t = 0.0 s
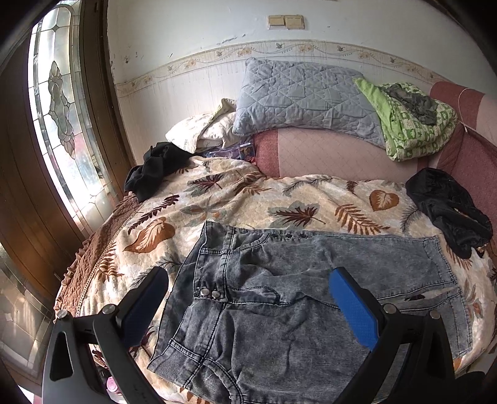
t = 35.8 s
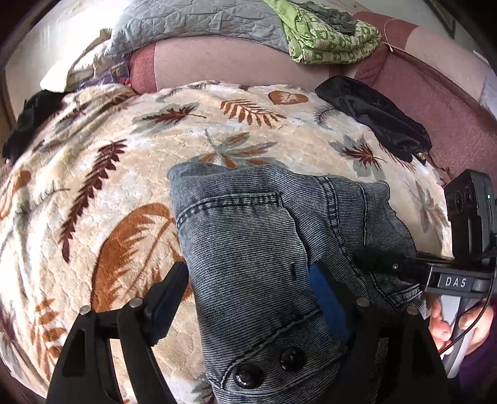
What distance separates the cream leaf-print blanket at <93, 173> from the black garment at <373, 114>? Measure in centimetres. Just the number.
63.8
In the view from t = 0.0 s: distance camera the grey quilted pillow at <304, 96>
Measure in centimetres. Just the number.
58.3
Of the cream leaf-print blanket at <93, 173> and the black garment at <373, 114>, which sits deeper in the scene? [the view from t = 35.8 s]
black garment
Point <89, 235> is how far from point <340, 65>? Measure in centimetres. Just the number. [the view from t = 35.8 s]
92.4
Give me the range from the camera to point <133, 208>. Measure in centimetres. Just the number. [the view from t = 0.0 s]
61.5
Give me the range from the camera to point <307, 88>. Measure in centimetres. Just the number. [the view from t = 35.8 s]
57.3
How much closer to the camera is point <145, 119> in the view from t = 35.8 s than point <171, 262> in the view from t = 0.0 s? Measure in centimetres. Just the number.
8.3
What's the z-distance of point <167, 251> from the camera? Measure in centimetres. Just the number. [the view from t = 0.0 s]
41.7
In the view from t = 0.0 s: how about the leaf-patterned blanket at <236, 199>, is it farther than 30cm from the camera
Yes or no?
Yes
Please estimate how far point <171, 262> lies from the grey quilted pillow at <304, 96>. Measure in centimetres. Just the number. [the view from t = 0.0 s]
68.6
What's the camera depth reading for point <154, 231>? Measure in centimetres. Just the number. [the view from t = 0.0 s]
46.5
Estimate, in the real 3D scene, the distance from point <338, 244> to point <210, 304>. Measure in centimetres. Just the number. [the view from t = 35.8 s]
9.6
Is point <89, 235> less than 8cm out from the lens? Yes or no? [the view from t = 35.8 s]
No
